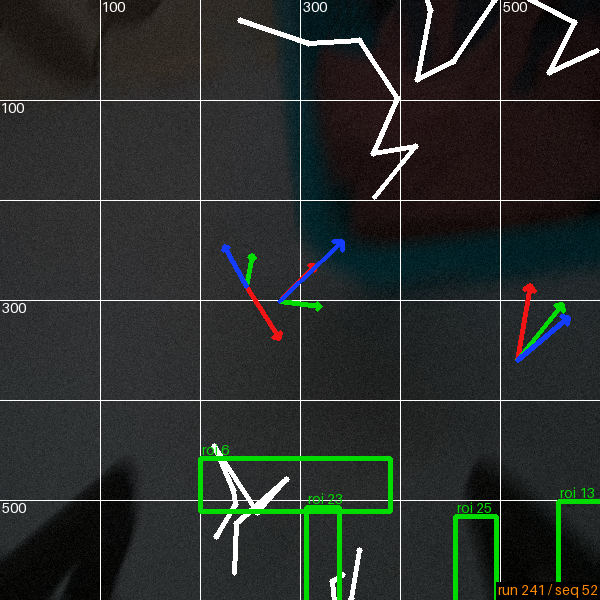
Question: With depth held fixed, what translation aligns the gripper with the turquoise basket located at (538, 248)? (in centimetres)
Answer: Right by 9.1 centimetres and up by 4.4 centimetres.

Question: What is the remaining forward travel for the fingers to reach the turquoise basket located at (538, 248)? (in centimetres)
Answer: 5.7 centimetres.

